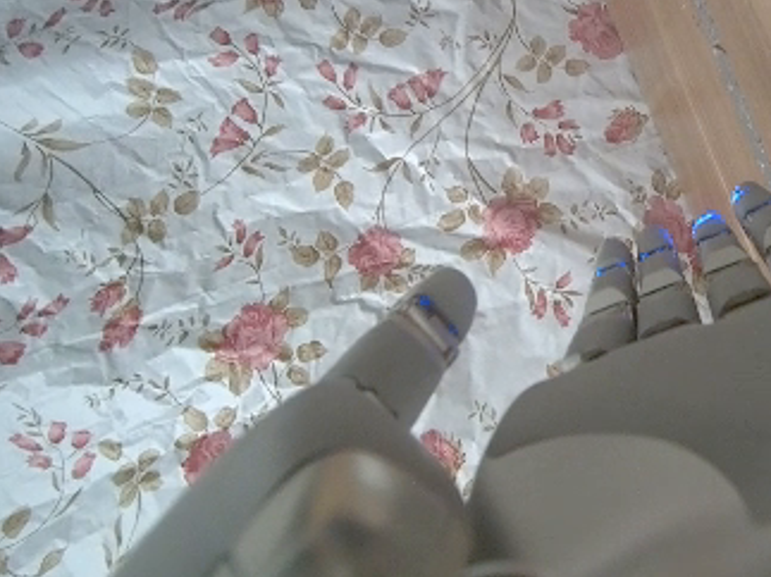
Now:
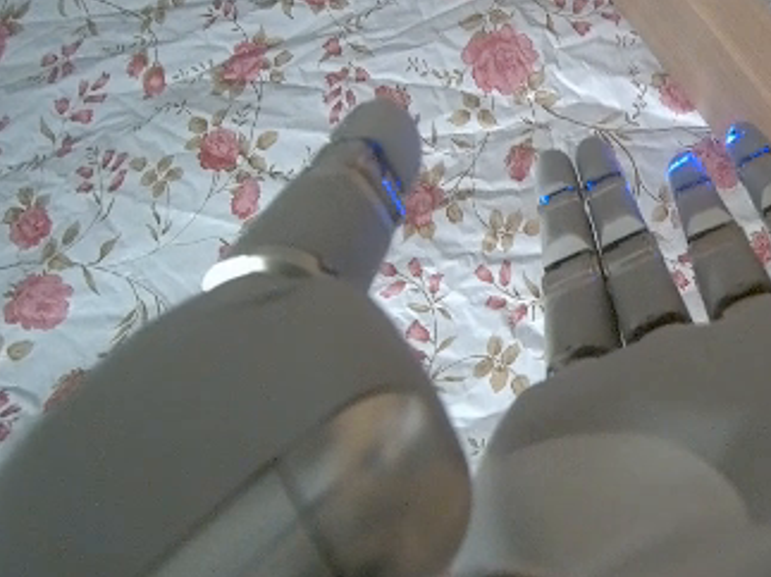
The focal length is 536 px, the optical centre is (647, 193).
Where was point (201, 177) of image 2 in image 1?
out of view
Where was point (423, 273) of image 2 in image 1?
[260, 51]
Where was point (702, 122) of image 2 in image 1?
out of view
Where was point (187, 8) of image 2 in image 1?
out of view
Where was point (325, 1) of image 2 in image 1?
out of view
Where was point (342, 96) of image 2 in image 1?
out of view
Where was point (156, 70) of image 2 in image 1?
out of view
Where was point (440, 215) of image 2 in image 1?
out of view
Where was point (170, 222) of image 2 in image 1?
out of view
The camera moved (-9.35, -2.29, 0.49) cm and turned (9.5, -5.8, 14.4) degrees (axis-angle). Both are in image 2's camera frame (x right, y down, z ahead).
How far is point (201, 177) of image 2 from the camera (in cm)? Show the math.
In image 1: out of view, so can't triangulate
Estimated depth ≈ 58.4 cm
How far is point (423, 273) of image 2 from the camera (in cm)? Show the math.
In image 1: (260, 51)
Lens distortion: small, but non-square pixels can throw off triangulation
Estimated depth ≈ 54.3 cm
